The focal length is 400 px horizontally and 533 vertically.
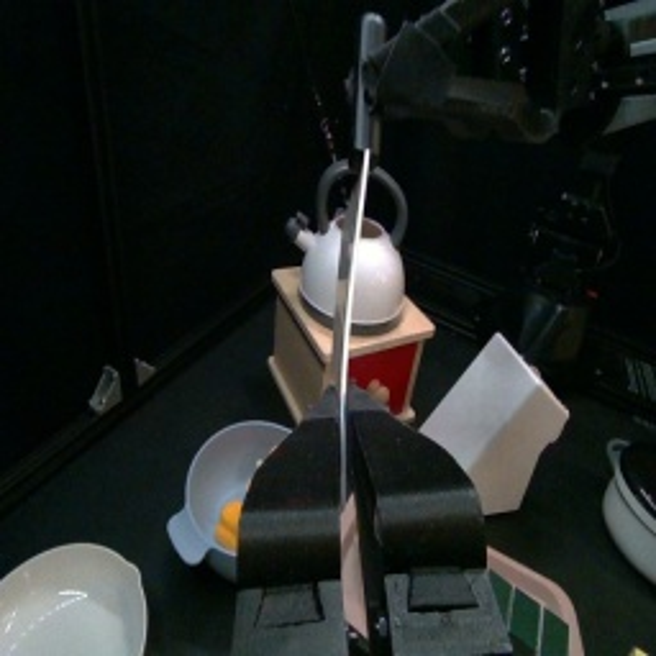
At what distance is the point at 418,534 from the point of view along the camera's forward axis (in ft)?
0.236

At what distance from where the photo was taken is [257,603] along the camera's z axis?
0.227 ft

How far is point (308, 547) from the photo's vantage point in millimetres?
70
